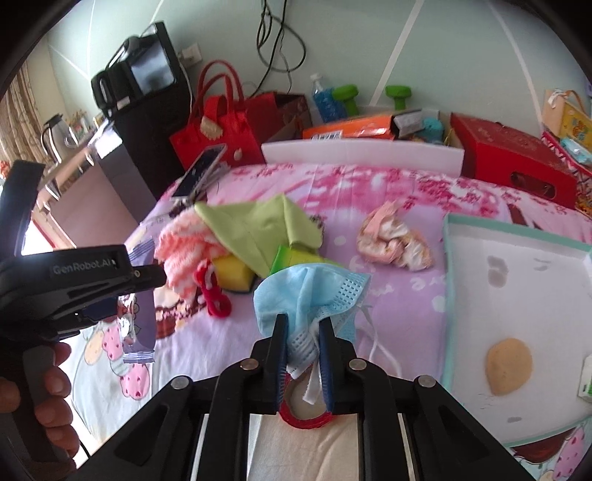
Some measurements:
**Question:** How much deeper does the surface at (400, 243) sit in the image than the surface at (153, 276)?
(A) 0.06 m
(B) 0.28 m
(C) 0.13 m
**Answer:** (A) 0.06 m

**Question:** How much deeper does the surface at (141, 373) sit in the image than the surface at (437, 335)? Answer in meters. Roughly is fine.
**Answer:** 0.03 m.

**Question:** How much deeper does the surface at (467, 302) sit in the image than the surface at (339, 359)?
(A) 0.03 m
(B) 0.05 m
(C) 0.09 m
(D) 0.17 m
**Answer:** (C) 0.09 m

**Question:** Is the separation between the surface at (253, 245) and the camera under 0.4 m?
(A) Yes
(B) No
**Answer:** (A) Yes

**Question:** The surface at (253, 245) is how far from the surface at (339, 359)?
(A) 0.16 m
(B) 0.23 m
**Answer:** (A) 0.16 m

